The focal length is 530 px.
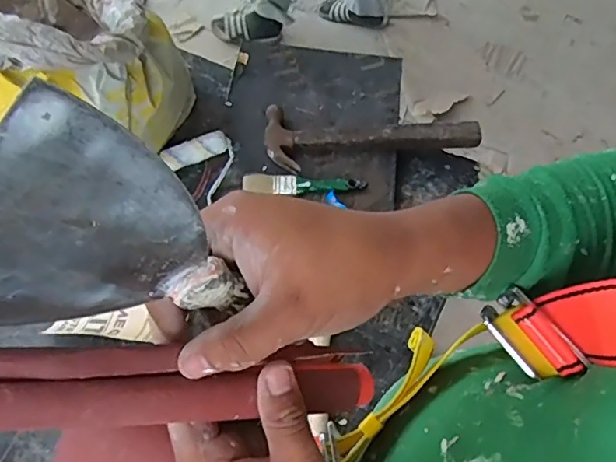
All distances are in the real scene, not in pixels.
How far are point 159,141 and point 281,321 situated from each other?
64.5 centimetres

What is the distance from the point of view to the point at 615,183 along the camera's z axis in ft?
1.12

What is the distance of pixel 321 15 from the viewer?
215.3cm

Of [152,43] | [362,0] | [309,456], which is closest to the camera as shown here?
[309,456]

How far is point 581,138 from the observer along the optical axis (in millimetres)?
1860

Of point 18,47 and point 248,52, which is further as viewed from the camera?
point 248,52

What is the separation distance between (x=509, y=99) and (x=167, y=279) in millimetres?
2052

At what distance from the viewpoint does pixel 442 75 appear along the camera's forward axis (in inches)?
85.65

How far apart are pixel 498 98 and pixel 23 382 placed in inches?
81.69

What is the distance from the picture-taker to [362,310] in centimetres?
26.3

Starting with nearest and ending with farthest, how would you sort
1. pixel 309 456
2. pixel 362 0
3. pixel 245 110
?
1. pixel 309 456
2. pixel 245 110
3. pixel 362 0

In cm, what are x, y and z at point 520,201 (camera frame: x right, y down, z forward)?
(12.7, -1.8, 31.7)

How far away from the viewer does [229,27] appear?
2057mm

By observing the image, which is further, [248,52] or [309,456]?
[248,52]

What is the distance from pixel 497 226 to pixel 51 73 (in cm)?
54.3

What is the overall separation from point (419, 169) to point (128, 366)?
69.4 centimetres

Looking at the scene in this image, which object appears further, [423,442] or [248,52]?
[248,52]

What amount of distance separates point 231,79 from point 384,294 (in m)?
0.75

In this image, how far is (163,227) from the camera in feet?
0.71

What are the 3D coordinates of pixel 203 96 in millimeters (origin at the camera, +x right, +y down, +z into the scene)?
(-184, -237, 932)

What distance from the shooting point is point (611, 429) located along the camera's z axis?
0.816 feet

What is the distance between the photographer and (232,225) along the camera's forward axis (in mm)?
256

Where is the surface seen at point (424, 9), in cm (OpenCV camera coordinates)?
(49.7, -94.5, 225.9)
